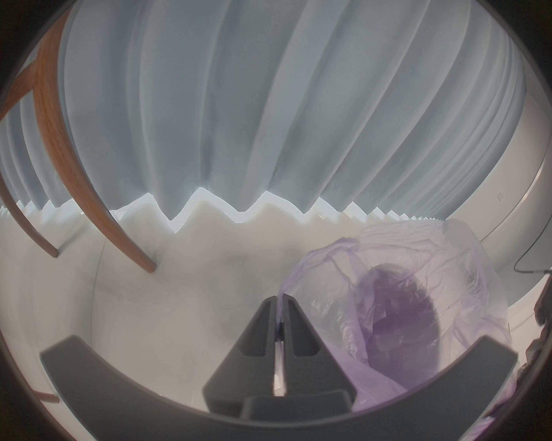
Prompt: Let me know the depth of the spot at (233, 320). (in inches) Round it. Format: JSON
Response: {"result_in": 10}

Prompt: How far into the scene is the spot at (145, 263), counting from the camera? (in inches) Round it. Format: JSON
Response: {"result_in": 9}

Prompt: Depth estimate for the spot at (171, 112), please. (in inches) Round it. Format: JSON
Response: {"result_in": 7}

Prompt: what is distance between the spot at (375, 111) and the spot at (163, 137)
(in inches) Round it. Format: JSON
Response: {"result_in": 19}

